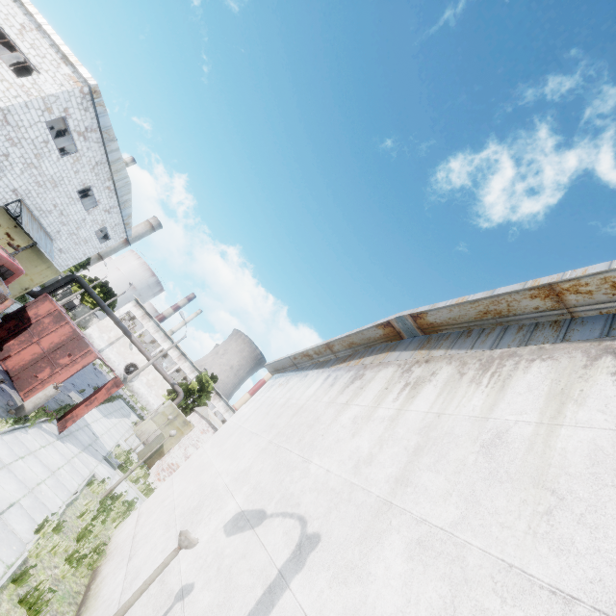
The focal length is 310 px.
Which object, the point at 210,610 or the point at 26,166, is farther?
the point at 26,166

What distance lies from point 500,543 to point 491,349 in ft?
9.31

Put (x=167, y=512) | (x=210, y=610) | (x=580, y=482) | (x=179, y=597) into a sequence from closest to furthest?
(x=580, y=482), (x=210, y=610), (x=179, y=597), (x=167, y=512)

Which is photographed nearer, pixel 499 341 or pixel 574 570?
pixel 574 570

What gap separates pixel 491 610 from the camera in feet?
7.23

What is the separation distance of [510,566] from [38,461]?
1385 centimetres

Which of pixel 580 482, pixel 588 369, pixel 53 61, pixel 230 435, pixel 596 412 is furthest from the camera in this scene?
pixel 53 61

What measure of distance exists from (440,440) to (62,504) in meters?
12.0

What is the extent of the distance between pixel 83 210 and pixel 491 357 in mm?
29308

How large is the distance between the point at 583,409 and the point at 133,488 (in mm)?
19858

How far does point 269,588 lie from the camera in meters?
3.75

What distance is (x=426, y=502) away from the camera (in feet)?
10.7

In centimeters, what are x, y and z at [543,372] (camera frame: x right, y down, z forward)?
(281, 77, 368)

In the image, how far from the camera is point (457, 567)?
2.57 metres

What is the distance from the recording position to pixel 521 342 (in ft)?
14.4

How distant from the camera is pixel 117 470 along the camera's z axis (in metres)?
16.2

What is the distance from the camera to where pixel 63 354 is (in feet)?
47.1

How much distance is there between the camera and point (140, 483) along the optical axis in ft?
59.3

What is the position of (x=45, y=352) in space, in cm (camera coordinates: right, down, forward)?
(-1223, 209, 1436)

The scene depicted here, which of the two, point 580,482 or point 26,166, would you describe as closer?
point 580,482

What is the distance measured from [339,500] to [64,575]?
8.01m

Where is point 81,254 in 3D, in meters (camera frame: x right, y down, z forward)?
(-21.47, -5.06, 29.17)

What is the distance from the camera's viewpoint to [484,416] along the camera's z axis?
3725 millimetres
